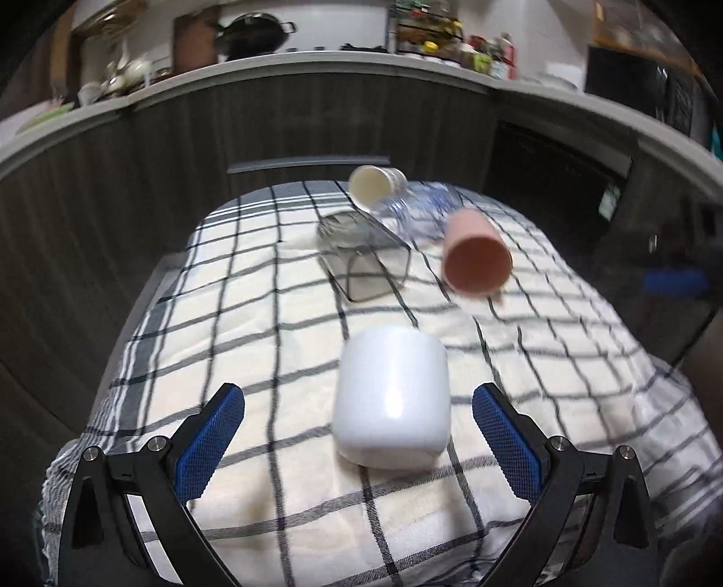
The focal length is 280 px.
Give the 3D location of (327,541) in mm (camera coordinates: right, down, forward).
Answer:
(-17, 135, 116)

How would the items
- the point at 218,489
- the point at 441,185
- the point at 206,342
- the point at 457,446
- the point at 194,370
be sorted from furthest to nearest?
1. the point at 441,185
2. the point at 206,342
3. the point at 194,370
4. the point at 457,446
5. the point at 218,489

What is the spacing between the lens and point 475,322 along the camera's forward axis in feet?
0.815

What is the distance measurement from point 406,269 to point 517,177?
80.4 cm

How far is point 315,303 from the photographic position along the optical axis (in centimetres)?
26.4

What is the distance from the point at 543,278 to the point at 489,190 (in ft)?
2.702

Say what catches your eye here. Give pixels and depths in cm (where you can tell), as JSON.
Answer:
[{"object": "white cup", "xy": [392, 398], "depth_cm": 12.7}, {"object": "clear plastic bottle", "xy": [416, 210]}, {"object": "paper cup", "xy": [375, 183], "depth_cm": 39.0}, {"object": "checked cloth", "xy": [252, 316], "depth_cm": 24.6}, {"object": "smoky clear container", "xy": [364, 264]}, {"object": "pink cup", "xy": [475, 258], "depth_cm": 29.5}]

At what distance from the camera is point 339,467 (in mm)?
153

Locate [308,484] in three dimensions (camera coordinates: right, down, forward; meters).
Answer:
(-0.030, 0.109, 0.143)

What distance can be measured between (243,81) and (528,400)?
1.060 metres

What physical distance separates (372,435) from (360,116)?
97.9 cm

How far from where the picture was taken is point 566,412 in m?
0.176

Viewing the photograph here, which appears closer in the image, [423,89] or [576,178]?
[576,178]

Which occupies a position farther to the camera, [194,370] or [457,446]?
[194,370]

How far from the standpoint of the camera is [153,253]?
934mm

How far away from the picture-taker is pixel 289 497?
135mm

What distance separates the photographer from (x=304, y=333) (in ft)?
0.772

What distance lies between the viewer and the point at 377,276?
298mm
